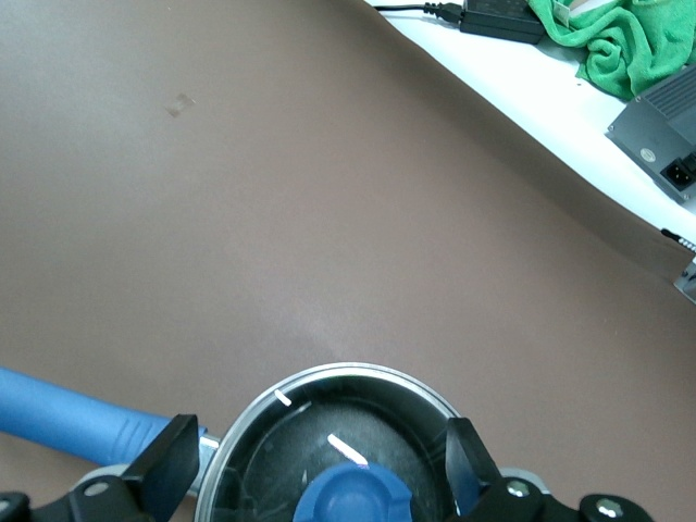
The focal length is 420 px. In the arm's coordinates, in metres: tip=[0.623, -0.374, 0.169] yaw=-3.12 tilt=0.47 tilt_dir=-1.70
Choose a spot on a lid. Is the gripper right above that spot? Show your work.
Lid: pixel (365, 418)
Where the gripper would land: (323, 428)
Error right in the image ≈ 0.027 m
Error up in the image ≈ 0.006 m
Image right, in the arm's axes = (cos(yaw), sin(yaw)) = (cos(-3.12), sin(-3.12)) = (-1.000, -0.022)
Image up, in the arm's axes = (-sin(yaw), cos(yaw)) = (0.022, -1.000)
Move = error right * image right + error up * image up = 0.027 * (-1.000, -0.022) + 0.006 * (0.022, -1.000) = (-0.027, -0.007) m
New position = tip + move = (0.623, -0.374) + (-0.027, -0.007) = (0.596, -0.381) m
Length of the move = sqrt((-0.027)^2 + (-0.007)^2) = 0.028 m
Lined up (within 0.02 m)? 0.028 >= 0.02, so no
